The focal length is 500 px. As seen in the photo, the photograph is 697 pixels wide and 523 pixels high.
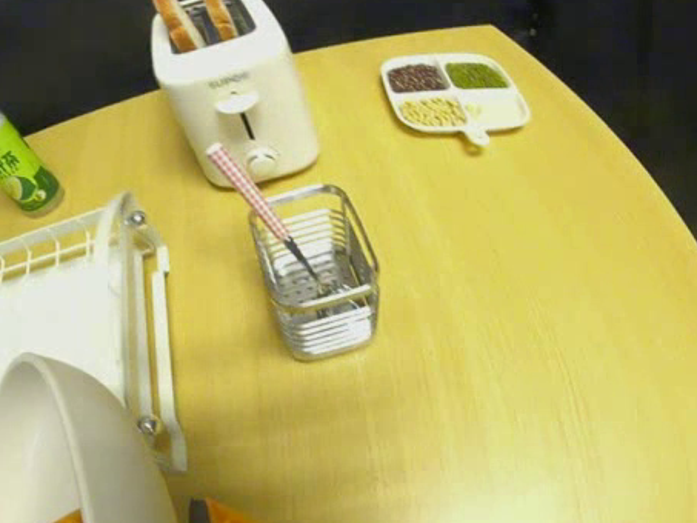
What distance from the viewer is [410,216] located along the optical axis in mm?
466

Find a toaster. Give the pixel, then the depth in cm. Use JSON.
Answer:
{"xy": [234, 94], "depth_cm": 40.3}

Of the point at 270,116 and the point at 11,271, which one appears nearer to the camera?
the point at 270,116

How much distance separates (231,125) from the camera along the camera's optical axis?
42.8 centimetres

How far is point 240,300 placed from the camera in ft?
1.387

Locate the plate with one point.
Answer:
(85, 502)

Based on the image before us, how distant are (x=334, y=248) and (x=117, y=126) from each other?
1.394ft

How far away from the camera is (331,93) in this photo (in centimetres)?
61.2

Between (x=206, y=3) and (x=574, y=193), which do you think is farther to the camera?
(x=574, y=193)

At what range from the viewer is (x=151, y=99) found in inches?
26.49

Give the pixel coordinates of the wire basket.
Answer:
[322, 271]

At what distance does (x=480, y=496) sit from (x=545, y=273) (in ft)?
0.683

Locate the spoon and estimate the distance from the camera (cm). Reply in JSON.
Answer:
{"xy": [256, 202], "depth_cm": 34.6}

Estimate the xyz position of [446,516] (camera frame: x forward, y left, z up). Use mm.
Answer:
(291, -80, -182)

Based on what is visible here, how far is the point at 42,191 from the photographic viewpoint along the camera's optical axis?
0.503 meters

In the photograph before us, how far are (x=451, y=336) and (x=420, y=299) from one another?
0.044 m

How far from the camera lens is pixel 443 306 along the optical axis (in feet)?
1.312

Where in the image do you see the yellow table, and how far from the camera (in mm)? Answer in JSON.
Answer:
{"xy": [545, 379], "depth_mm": 349}

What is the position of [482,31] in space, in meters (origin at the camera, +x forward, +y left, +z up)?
(0.683, -0.240, 0.393)

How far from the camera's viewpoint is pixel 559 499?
0.288 m

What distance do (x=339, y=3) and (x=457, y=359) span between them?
652 millimetres

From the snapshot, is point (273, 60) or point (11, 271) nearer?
point (273, 60)

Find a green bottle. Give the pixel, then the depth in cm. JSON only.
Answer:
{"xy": [3, 151], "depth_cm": 43.7}
